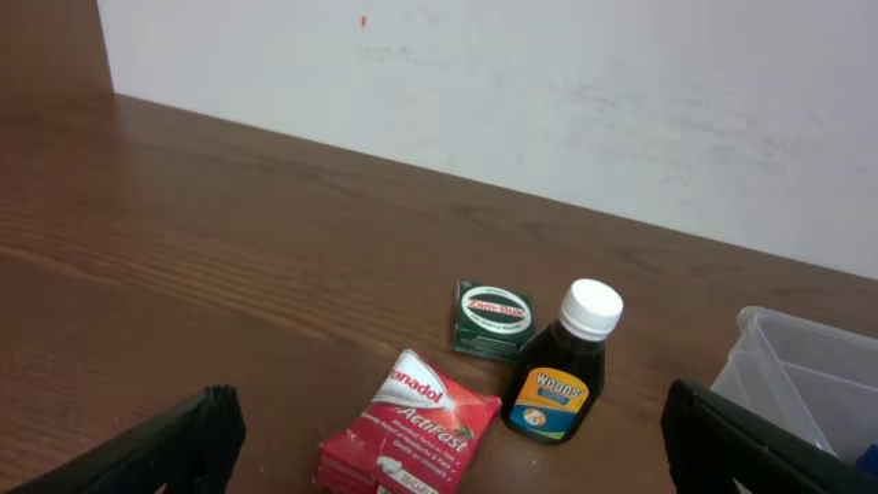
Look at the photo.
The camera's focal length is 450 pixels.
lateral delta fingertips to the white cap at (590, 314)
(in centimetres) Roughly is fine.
Right by 8 centimetres
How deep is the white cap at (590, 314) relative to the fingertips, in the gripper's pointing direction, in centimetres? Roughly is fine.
~12 centimetres
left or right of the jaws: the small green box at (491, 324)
Right
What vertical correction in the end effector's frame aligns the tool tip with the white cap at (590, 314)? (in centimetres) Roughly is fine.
Down by 6 centimetres
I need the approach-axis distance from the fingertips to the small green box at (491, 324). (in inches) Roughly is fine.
~8 inches
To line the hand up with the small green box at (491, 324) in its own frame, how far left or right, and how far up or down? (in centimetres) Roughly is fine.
Right by 4 centimetres / down by 13 centimetres
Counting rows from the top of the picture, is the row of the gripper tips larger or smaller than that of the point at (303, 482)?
Smaller
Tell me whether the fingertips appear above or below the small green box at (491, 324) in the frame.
Below
